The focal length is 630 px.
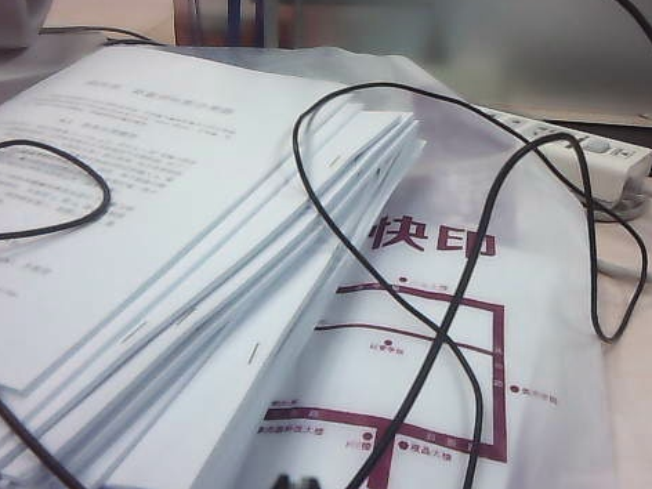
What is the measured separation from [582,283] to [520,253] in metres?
0.037

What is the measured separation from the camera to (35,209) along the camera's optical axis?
288 millimetres

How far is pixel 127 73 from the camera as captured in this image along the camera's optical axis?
1.424 feet

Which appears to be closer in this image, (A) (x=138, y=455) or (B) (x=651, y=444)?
(A) (x=138, y=455)

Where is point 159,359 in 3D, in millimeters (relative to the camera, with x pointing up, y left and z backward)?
(-39, 56, -217)

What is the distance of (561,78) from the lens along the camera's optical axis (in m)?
0.632

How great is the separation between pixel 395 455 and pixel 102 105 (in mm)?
273

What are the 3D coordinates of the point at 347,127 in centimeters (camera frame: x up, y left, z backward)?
(6.9, -1.3, -36.8)

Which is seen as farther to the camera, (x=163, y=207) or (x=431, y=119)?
(x=431, y=119)

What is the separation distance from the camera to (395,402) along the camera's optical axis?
260mm

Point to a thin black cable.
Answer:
(442, 336)

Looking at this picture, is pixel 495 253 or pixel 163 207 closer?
pixel 163 207

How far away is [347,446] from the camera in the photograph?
0.241m

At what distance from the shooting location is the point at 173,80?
426 mm

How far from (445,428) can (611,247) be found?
9.18 inches

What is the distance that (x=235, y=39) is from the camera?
0.569 m

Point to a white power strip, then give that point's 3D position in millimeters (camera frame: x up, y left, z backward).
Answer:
(597, 158), at (62, -193, -438)

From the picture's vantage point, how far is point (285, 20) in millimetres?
623

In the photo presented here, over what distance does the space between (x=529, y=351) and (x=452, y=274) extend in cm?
6.1
